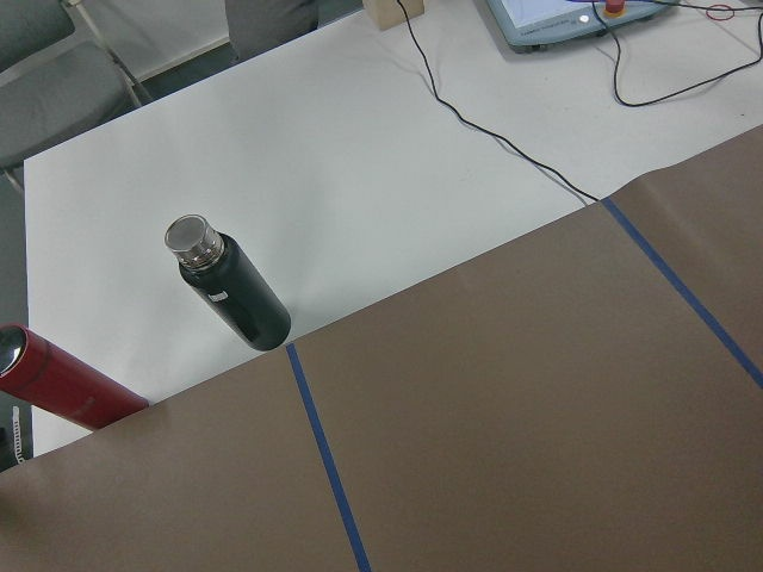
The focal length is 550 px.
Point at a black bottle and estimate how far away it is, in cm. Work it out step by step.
Location: (216, 267)
Edges: (208, 302), (249, 261)
Size in pixels = √((249 - 208)² + (302 - 261)²) = 58 px
Real size ≈ 6.5 cm
Depth = focal length × real size / size in pixels = 550 × 6.5 / 58 = 61.6 cm
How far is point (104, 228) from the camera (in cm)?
92.1
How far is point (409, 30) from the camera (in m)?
1.031
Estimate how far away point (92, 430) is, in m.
0.660
